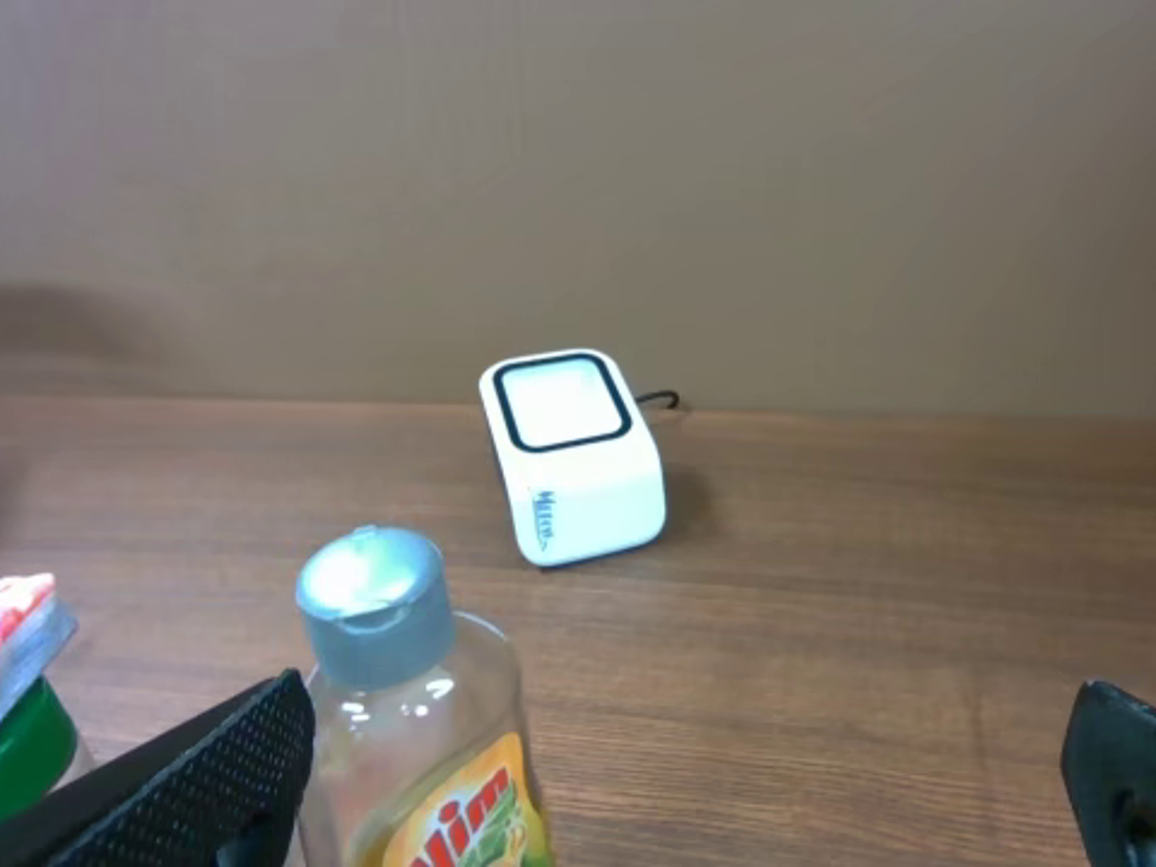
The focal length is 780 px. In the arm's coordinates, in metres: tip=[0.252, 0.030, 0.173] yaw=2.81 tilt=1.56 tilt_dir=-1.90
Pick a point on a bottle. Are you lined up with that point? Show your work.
Bottle: pixel (420, 793)
Going straight down, the gripper lands: below the picture
Error right in the picture ~ -0.065 m
Error up in the picture ~ 0.056 m
Picture right, in the arm's axes = (cos(yaw), sin(yaw)) = (cos(2.81), sin(2.81)) = (-0.946, 0.326)
Picture up, in the arm's axes = (-sin(yaw), cos(yaw)) = (-0.326, -0.946)
Move = error right * picture right + error up * picture up = -0.065 * (-0.946, 0.326) + 0.056 * (-0.326, -0.946) = (0.043, -0.074) m
Goal = tip + move = (0.252, 0.030) + (0.043, -0.074) = (0.295, -0.044) m
Distance to move = sqrt(0.043**2 + (-0.074)**2) = 0.086 m
Lined up (within 0.02 m)? 0.086 >= 0.02, so no
